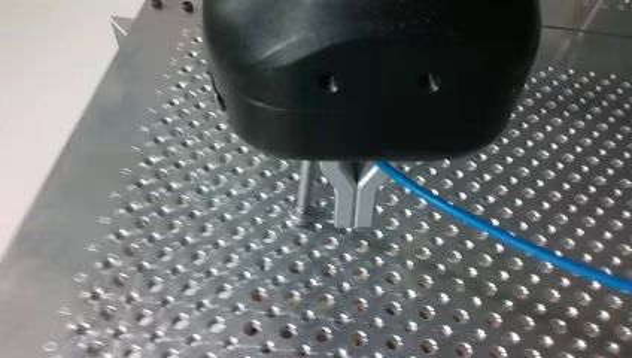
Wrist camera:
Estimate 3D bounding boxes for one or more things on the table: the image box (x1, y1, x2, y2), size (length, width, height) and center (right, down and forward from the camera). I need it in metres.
1. metal post: [297, 161, 316, 221], [0.009, 0.006, 0.055], [-0.007, 0.009, 0.279] m

